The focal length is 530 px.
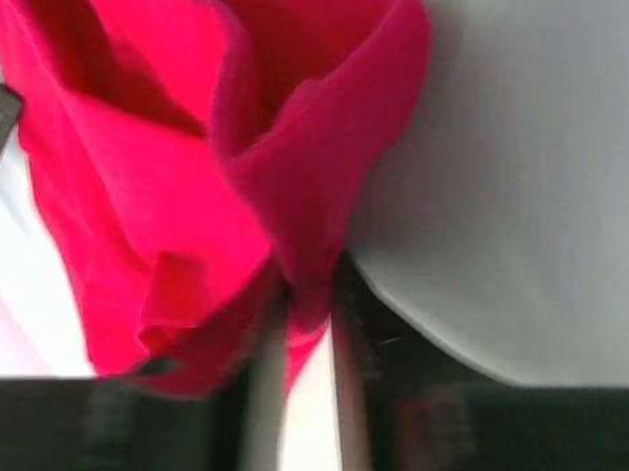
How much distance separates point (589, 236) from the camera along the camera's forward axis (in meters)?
0.097

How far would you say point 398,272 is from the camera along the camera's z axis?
13.8cm

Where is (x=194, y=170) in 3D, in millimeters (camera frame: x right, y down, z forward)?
(-41, -23, 177)

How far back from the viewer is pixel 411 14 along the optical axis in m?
0.099

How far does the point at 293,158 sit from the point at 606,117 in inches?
2.55

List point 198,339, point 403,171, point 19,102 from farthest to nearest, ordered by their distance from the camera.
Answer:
point 19,102
point 403,171
point 198,339

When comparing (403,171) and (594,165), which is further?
(403,171)

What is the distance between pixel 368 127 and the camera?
0.119 m

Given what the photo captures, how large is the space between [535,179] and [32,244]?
0.391 m

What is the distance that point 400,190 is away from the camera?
125mm

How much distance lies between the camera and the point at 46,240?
35.8 cm

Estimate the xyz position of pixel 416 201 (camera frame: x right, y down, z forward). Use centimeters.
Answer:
(2.5, -0.9, 12.3)

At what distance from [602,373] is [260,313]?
0.254 ft

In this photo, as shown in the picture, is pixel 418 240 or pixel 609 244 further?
pixel 418 240

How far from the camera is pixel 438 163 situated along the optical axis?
11.4cm

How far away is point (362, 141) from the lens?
12.1cm

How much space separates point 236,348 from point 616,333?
0.078 m

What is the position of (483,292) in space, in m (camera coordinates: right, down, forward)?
(0.041, 0.013, 0.123)

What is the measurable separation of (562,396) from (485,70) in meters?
0.072

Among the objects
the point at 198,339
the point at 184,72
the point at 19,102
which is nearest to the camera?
the point at 198,339

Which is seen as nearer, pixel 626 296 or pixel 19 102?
pixel 626 296

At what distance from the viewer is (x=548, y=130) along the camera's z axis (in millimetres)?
93
